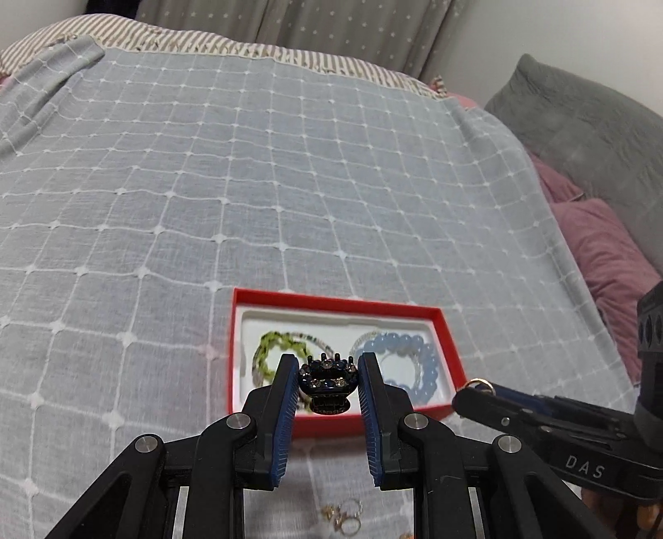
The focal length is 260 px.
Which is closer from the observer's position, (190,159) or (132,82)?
(190,159)

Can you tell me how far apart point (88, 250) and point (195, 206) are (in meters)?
0.14

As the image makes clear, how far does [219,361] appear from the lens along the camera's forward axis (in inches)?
8.75

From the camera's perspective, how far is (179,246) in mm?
287

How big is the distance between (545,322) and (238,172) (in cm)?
53.5

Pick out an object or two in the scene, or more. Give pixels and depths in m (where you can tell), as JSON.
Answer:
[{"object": "grey-blue checked bedspread", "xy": [290, 166], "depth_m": 0.486}, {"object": "black jewelled hair clip", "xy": [328, 379], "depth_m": 0.109}, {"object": "green bead bracelet", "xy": [264, 351]}, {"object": "blue bead bracelet", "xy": [419, 353]}, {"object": "red box", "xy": [450, 344], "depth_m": 0.241}]

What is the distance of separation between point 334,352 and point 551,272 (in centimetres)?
53.0

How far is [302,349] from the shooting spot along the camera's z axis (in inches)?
8.29

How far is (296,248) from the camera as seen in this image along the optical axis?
34.1 centimetres

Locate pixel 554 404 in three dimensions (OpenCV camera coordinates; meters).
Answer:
(0.152, 0.087, 0.154)

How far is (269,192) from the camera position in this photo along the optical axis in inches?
15.86

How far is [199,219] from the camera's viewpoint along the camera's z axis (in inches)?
12.72

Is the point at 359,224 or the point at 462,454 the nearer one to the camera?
the point at 462,454

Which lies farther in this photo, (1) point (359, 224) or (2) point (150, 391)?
(1) point (359, 224)

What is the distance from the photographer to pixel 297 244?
34.8 cm

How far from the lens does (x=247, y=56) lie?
61.0 centimetres

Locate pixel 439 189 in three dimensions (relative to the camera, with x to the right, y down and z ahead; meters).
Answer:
(0.229, -0.189, 0.605)

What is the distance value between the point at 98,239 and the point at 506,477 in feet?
1.20
